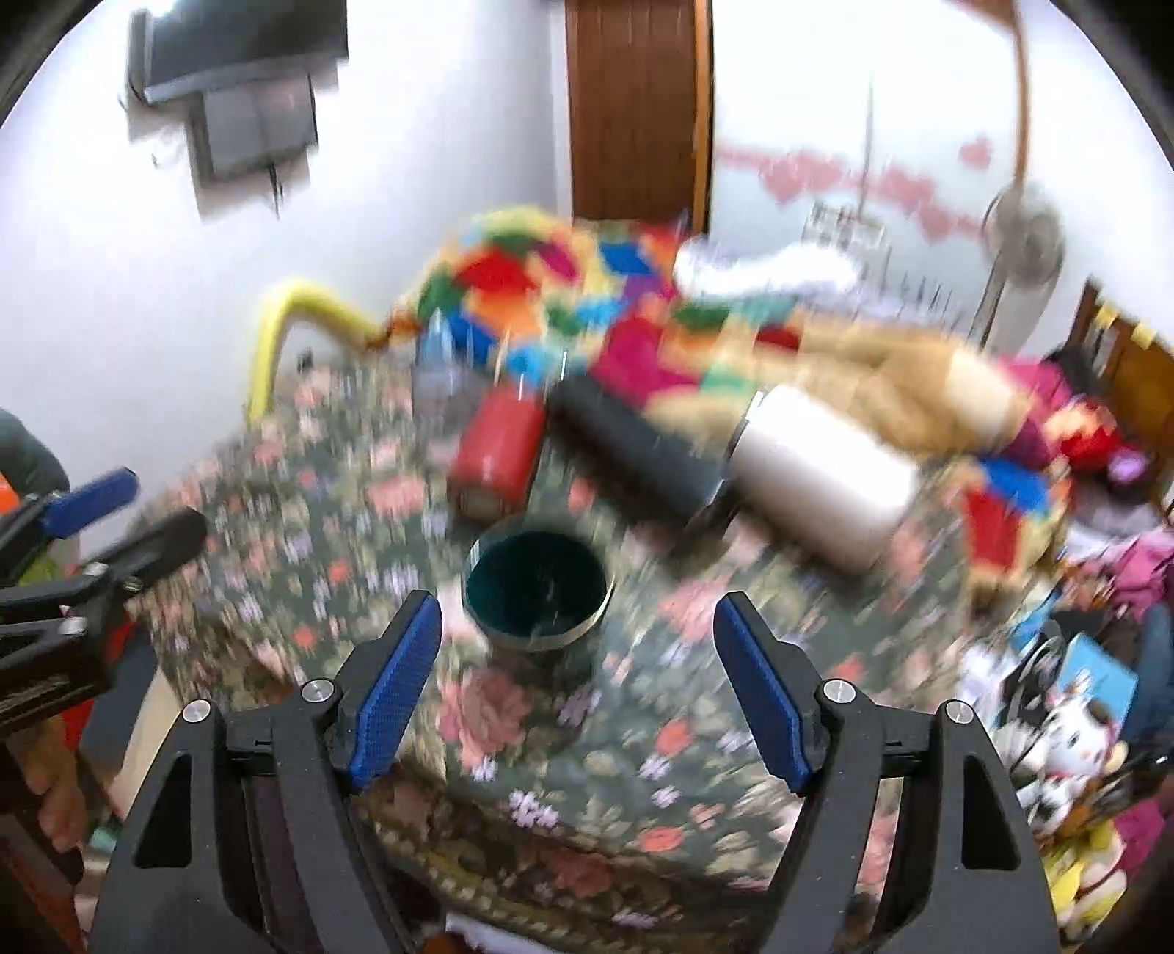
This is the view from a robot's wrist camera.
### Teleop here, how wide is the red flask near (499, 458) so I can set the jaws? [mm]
Around 65mm across.

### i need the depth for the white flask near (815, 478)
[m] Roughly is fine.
Roughly 0.28m from the viewpoint.

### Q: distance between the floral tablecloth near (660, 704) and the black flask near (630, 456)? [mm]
Somewhere around 172mm.

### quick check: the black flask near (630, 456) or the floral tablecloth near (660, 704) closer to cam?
Going with the floral tablecloth.

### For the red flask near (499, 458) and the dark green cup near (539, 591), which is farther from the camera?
The red flask, I'd say.

